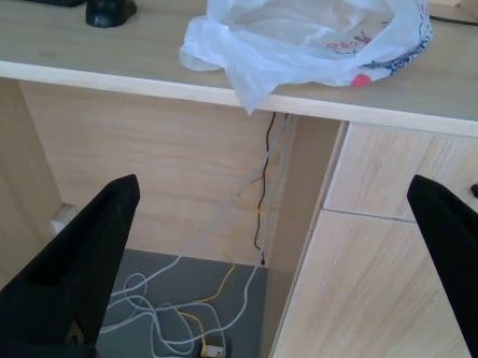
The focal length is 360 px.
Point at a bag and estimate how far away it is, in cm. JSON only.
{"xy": [317, 30], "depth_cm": 48.6}
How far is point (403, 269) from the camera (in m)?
0.54
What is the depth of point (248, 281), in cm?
128.7
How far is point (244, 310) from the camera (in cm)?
121.8
